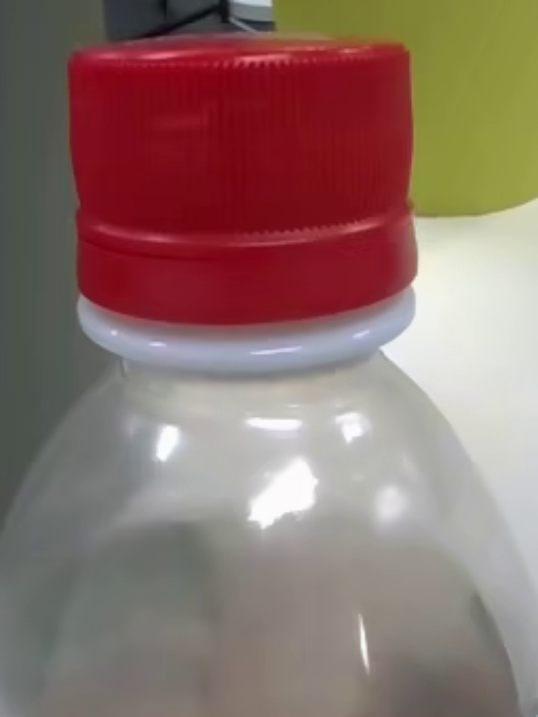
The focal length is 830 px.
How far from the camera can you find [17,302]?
0.652 feet

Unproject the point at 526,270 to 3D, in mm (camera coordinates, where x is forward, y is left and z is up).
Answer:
(387, -119, 40)

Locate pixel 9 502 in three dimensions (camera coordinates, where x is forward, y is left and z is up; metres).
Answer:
(0.237, 0.075, -0.042)

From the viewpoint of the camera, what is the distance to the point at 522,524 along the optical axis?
0.284m

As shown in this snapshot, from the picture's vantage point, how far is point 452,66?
1.190 feet

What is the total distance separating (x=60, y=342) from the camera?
22.0 cm

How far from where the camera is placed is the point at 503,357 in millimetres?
345

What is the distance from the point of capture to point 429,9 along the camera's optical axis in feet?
1.136

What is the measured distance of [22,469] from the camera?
0.233 m

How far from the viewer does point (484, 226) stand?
415 mm

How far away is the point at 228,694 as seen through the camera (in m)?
0.096
